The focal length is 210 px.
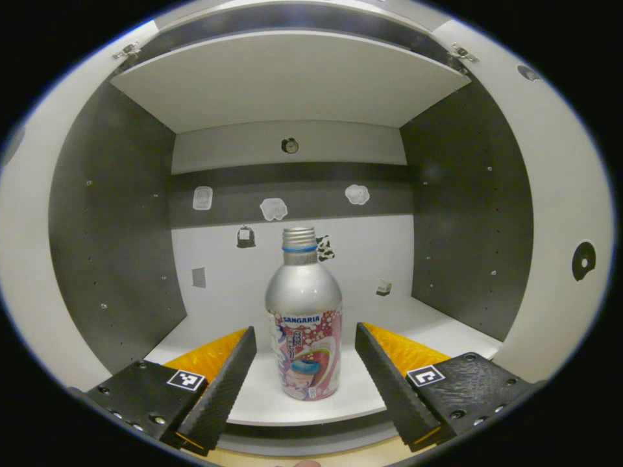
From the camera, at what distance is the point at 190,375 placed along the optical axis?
0.065 meters

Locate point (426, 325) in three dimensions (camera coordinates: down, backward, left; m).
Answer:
(0.170, -0.274, -0.191)

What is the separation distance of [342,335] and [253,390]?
0.172m

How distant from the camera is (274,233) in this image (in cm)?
36.0

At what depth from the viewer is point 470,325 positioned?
0.733ft

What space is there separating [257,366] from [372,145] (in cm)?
47.6

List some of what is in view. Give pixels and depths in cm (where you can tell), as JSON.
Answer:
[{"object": "cabinet", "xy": [111, 214]}, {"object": "aluminium drink bottle", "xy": [304, 324], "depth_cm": 13.4}]

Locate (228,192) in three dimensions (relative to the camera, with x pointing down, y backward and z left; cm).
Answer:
(-8.3, -34.4, 14.7)

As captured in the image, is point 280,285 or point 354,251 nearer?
point 280,285

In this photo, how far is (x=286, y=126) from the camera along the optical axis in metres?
0.352

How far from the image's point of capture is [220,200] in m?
0.342

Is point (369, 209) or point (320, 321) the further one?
point (369, 209)

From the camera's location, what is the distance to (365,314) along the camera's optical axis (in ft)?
1.168

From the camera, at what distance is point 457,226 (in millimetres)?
275

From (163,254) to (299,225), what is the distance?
0.834 ft

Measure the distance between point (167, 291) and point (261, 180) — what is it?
0.284 metres

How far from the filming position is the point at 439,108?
0.252 metres
